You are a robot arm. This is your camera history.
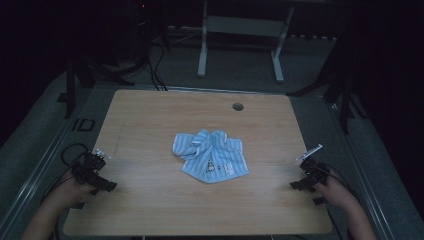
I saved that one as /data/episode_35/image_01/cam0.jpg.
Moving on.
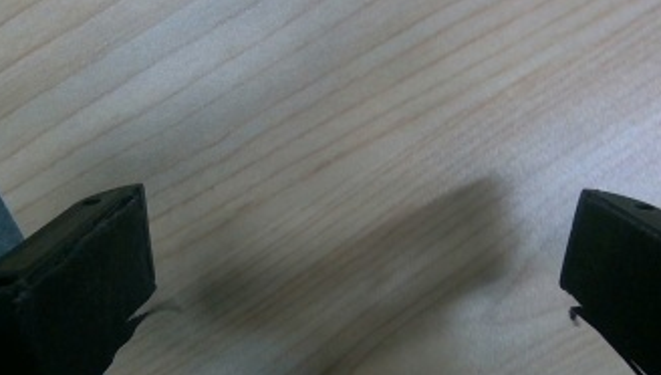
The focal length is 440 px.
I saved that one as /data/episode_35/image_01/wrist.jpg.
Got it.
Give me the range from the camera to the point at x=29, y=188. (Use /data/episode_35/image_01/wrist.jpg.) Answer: 12.1 cm
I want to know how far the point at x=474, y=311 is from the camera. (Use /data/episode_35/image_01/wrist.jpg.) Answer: 12.0 cm
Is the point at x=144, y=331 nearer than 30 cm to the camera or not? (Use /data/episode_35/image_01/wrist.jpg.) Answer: Yes
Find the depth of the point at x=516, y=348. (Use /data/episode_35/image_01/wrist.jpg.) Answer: 12.1 cm
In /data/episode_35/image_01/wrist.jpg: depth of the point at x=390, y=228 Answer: 12.0 cm
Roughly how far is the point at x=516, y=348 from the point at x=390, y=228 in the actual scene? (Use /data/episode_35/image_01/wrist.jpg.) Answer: 4.8 cm
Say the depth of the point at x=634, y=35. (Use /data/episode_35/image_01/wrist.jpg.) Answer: 11.6 cm
